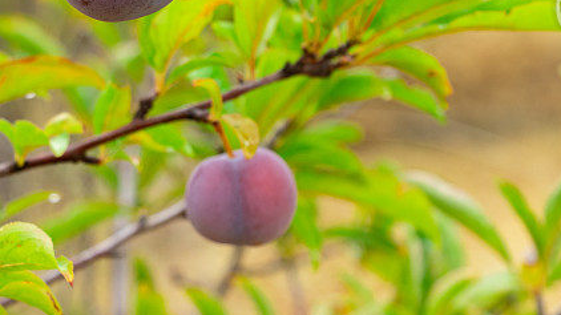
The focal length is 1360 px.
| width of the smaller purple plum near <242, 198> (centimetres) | 4.2 |
